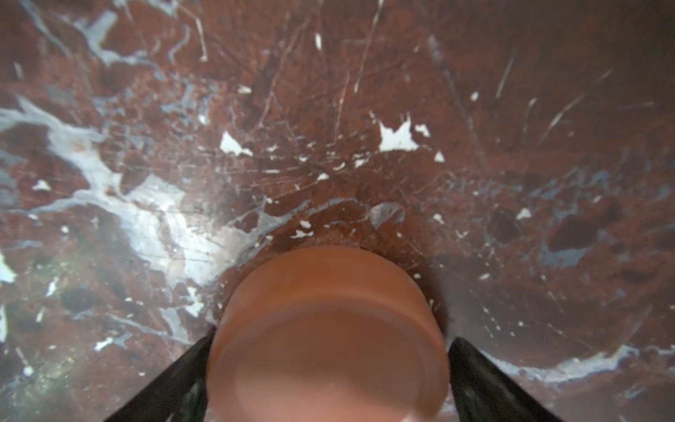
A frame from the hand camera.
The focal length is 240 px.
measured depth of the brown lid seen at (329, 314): 6.9 cm
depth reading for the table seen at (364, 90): 6.7 cm
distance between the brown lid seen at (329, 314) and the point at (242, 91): 6.4 cm
